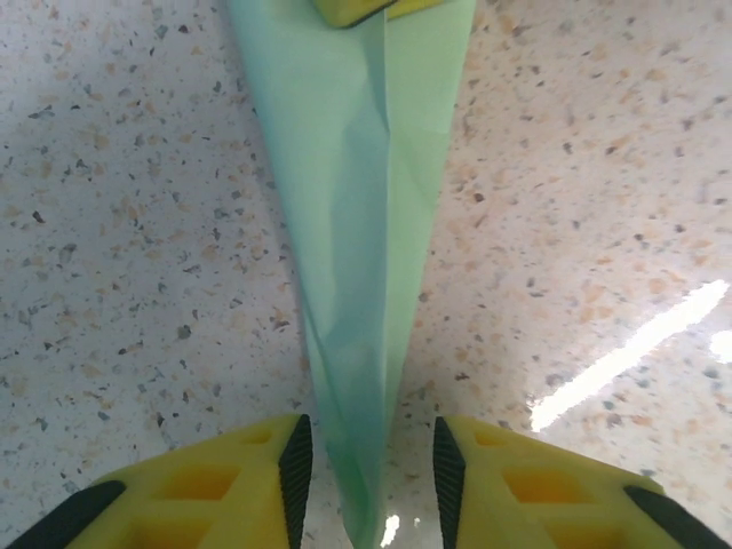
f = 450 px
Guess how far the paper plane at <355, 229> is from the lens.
10 centimetres
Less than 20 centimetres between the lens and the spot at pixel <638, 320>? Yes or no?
yes
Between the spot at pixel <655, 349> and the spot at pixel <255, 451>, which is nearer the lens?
the spot at pixel <255, 451>
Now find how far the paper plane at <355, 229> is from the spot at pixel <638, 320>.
7 centimetres
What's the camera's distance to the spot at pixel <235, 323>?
11 centimetres
